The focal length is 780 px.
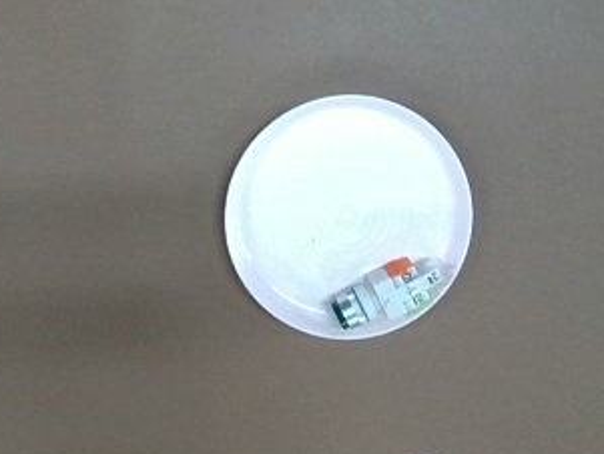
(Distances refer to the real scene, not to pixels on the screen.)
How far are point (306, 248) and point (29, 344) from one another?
232mm

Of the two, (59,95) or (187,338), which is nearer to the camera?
(59,95)

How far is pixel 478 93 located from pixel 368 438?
0.932ft

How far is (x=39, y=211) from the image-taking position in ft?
1.921

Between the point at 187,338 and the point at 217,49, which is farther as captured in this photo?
the point at 187,338

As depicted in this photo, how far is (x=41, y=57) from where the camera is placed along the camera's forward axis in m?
0.565

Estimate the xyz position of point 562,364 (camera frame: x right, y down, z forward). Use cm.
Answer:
(20.3, 10.7, 63.4)

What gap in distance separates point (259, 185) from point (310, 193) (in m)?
0.039

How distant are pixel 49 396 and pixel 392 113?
349mm

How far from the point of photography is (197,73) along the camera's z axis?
576 millimetres

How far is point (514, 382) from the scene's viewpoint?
2.082 feet

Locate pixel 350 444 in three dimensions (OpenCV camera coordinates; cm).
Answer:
(3.7, 17.4, 63.5)

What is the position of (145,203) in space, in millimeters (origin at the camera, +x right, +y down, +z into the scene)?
(-121, -18, 590)

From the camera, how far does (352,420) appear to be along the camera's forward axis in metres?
0.631

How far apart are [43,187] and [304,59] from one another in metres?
0.222

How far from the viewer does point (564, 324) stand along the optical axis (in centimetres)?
62.9

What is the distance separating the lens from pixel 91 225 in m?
0.590

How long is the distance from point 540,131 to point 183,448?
0.373 metres

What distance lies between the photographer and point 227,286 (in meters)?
0.606

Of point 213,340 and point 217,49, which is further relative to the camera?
point 213,340

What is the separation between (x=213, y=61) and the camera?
575 mm
